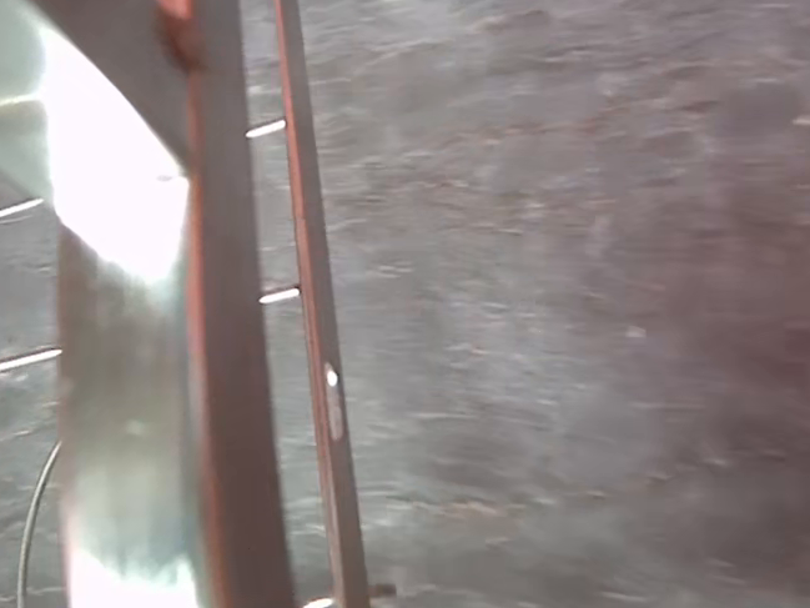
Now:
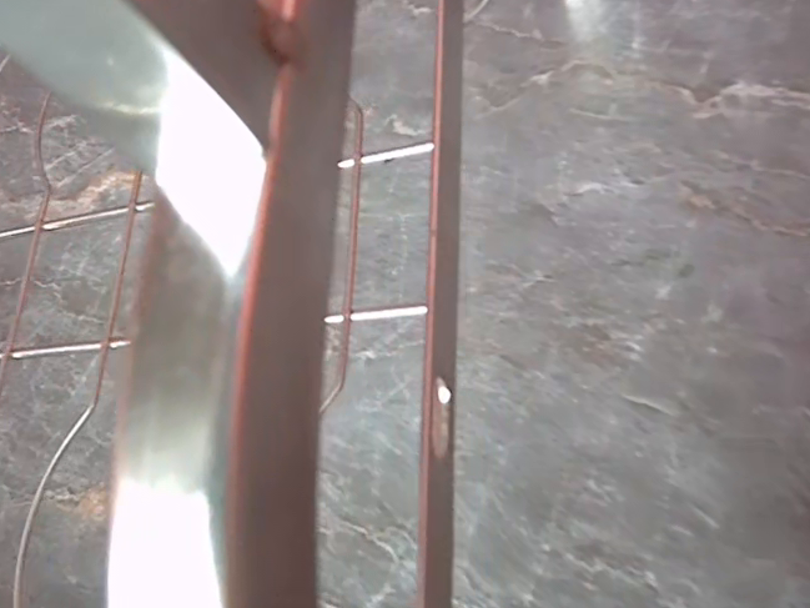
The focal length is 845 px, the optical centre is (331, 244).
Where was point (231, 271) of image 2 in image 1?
moved
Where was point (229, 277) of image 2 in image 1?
moved
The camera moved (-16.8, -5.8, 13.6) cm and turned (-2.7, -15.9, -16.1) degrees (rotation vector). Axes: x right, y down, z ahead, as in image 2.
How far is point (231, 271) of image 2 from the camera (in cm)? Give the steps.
Match in image 1: it moved, so can't triangulate
Depth ≈ 6.5 cm
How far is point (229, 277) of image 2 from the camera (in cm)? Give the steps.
Match in image 1: it moved, so can't triangulate
Depth ≈ 6.5 cm
